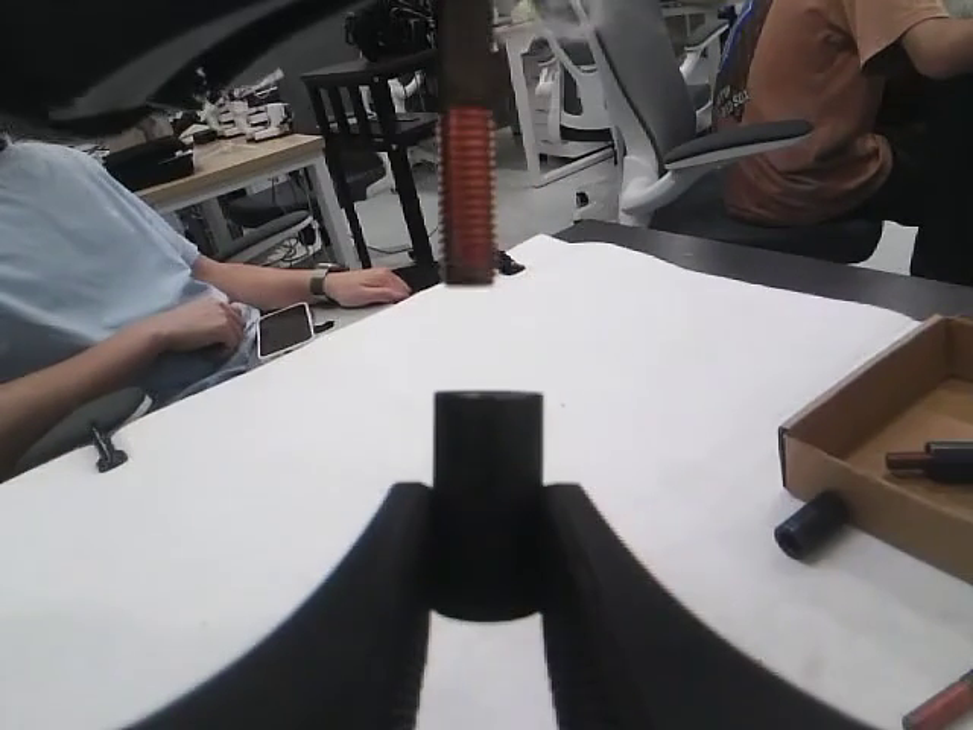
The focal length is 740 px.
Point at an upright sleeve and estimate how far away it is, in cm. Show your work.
Position in the image: (488, 488)
Edges: (483, 621), (490, 392)
Apparent size = sqrt((490 - 483)**2 + (621 - 392)**2) = 229 px
Physical size ~ 3.4 cm
Distance = focal length * physical size / apparent size = 740 * 3.4 / 229 = 11.0 cm
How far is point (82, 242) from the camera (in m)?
1.05
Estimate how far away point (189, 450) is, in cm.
57.7
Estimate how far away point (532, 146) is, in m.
3.58
